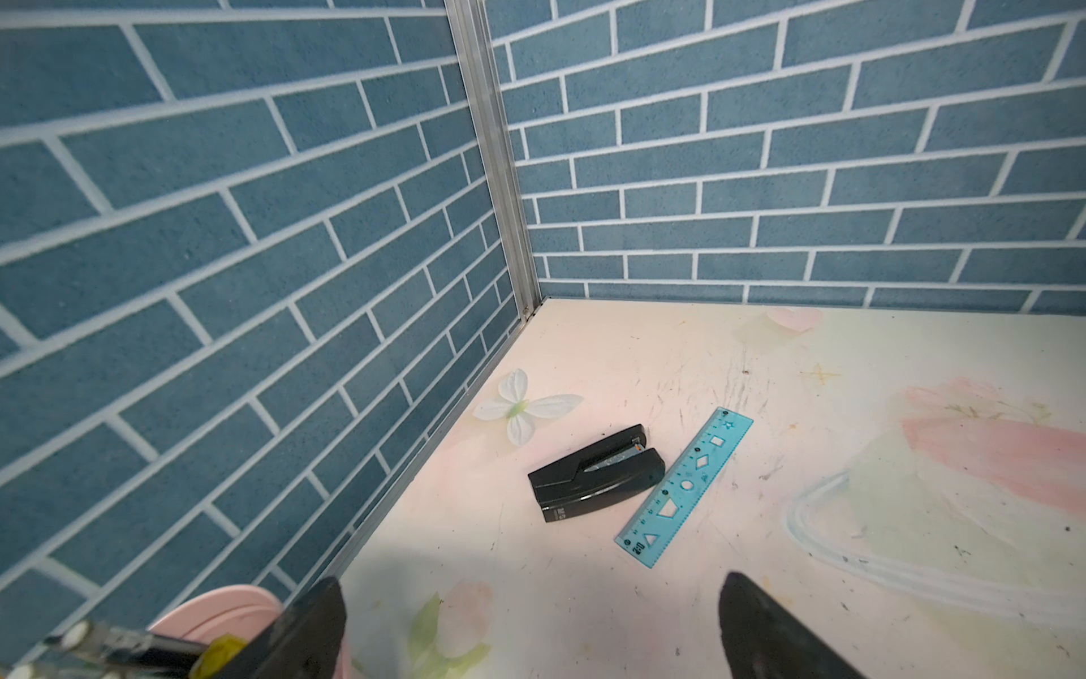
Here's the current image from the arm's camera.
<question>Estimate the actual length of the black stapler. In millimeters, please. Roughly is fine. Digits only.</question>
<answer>98</answer>
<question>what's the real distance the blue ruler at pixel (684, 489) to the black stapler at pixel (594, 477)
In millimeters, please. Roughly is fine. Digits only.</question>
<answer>71</answer>
